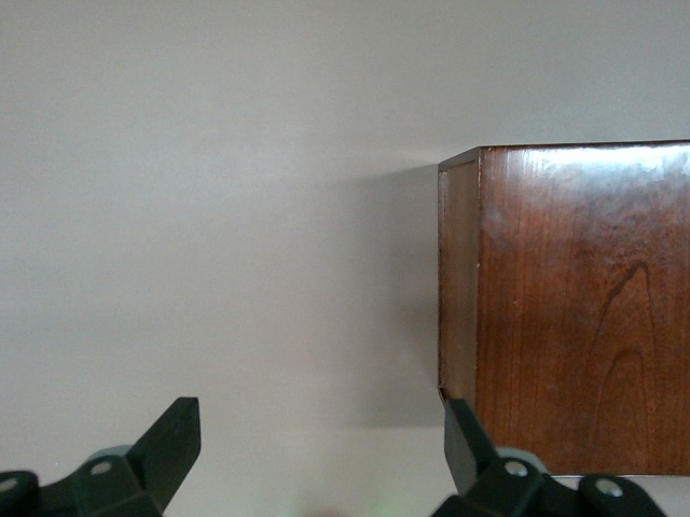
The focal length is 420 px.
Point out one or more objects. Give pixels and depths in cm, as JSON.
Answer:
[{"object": "box", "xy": [570, 302], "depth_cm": 40.9}]

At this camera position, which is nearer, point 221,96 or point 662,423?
point 662,423

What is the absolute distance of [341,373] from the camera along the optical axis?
2.140 feet

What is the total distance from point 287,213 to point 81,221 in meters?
0.313

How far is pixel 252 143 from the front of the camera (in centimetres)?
60.2

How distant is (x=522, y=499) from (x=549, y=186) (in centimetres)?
35.9

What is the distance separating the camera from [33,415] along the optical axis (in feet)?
2.217

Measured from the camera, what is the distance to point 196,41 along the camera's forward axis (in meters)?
0.582

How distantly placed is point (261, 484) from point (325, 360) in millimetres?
243

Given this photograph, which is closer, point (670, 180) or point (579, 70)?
point (670, 180)

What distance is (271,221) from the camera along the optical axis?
61.9 cm

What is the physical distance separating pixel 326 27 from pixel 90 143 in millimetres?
381

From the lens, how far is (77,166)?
0.613 meters

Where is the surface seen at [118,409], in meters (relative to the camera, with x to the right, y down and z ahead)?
(-0.373, 0.238, 0.672)

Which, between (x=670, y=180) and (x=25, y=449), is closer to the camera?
(x=670, y=180)

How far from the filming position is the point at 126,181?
24.22 inches

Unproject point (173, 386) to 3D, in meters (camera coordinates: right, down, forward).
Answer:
(-0.280, 0.196, 0.663)

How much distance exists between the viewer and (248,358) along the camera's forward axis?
25.69 inches
